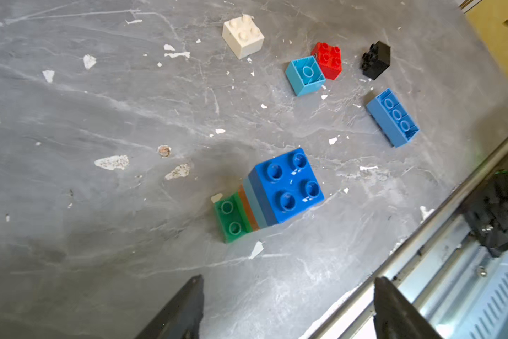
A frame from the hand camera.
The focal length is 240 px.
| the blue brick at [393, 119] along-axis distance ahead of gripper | 21.7cm. |
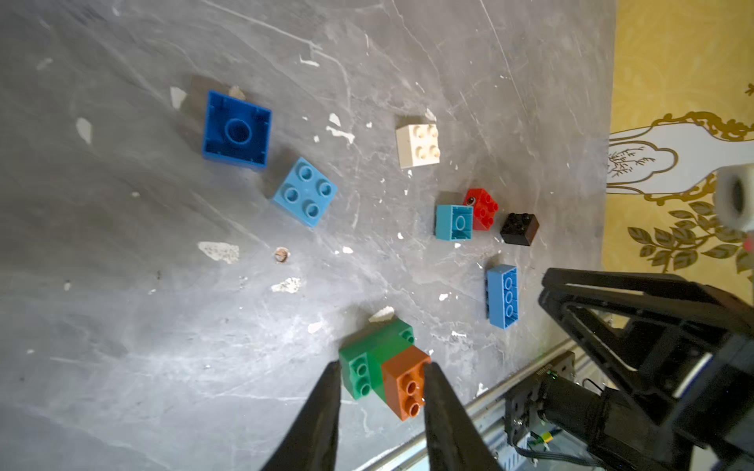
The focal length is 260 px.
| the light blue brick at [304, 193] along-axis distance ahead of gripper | 9.9cm. |
